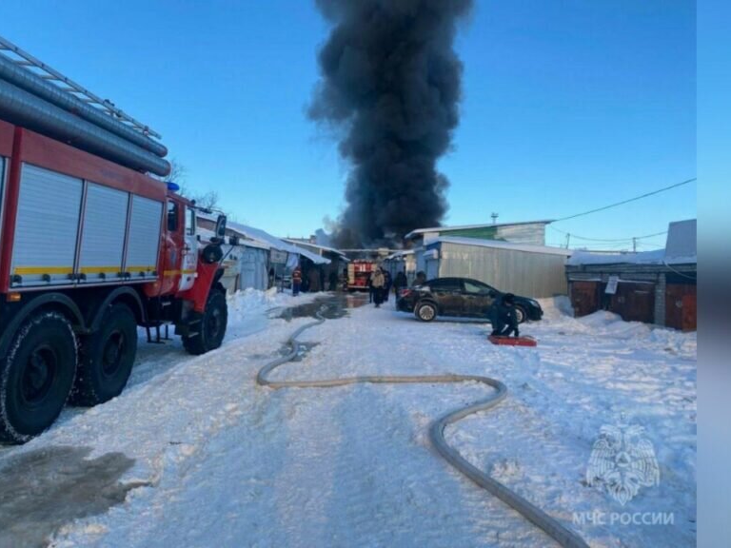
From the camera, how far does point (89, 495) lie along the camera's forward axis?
3.30 meters

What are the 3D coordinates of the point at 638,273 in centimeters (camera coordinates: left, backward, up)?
(-741, -1373, 1)

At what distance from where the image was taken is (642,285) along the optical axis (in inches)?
534

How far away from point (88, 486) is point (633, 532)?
3618 millimetres

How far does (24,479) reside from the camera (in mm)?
3494

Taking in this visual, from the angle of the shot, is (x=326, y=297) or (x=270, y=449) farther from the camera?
(x=326, y=297)

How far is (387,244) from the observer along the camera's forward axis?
141 ft

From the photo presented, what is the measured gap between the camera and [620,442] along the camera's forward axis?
4458 mm

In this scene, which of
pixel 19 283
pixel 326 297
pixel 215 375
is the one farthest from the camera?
pixel 326 297

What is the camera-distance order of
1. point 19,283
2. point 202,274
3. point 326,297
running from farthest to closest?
point 326,297 → point 202,274 → point 19,283

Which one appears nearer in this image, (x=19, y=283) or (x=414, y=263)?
(x=19, y=283)

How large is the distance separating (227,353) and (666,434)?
6551mm

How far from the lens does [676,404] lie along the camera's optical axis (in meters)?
5.71

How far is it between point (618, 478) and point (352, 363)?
456 centimetres

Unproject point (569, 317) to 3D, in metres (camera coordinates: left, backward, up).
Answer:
(-6.83, -16.76, -1.46)

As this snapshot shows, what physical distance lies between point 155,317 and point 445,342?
5.82 metres

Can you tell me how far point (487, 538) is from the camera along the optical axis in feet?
9.28

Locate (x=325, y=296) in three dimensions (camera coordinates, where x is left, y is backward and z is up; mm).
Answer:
(2488, -28833, -1346)

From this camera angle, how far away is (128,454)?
403cm

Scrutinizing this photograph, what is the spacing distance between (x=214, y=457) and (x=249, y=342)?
5.96 meters

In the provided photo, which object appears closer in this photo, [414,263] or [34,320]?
[34,320]

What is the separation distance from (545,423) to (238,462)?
295 centimetres

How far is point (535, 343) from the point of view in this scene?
10227 millimetres
